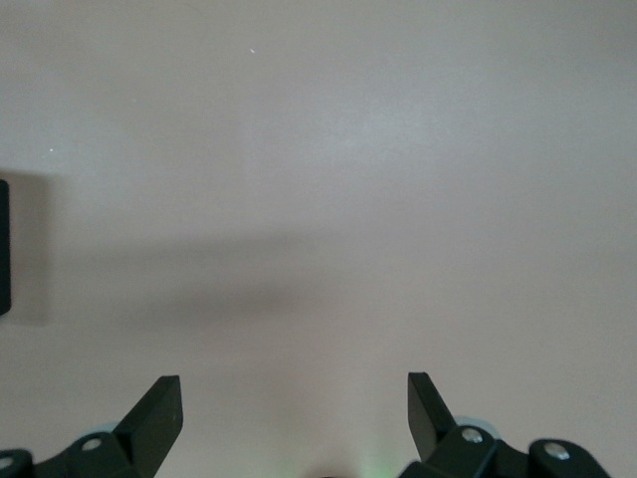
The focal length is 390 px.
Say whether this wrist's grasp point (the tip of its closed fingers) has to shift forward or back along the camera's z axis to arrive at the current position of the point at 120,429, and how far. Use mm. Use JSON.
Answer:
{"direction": "back", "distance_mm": 48}

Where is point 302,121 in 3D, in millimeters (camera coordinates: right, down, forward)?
(-29, -185, 599)

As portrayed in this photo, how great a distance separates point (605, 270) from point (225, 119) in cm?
67.0

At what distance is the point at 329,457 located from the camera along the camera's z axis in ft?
2.28

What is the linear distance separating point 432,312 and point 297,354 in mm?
242

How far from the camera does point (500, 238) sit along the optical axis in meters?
0.63

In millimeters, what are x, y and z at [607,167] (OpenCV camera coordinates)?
(458, -116, 610)

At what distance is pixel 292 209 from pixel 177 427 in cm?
48.5

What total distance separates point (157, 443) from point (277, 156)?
1.705ft

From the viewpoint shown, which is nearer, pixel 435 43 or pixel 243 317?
pixel 435 43

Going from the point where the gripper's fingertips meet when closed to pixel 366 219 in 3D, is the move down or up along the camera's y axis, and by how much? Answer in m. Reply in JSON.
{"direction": "up", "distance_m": 0.094}

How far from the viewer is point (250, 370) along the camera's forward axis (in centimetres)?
66.8

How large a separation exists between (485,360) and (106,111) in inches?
29.38

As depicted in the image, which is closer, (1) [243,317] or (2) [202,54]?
(2) [202,54]

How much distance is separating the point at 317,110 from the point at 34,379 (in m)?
0.67

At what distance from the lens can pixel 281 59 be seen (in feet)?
1.92

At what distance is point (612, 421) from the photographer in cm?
68.4

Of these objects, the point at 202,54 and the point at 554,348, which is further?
the point at 554,348

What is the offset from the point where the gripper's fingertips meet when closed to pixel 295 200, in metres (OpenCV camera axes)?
(-0.031, -0.124, 0.456)

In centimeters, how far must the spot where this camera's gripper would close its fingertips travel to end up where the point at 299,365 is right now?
52.7

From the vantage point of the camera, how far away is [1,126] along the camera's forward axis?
0.60 m

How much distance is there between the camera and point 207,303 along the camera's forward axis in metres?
0.65

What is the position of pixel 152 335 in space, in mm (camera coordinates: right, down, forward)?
(-289, 162, 658)

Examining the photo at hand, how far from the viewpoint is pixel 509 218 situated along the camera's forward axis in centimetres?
62.4

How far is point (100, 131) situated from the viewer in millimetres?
601
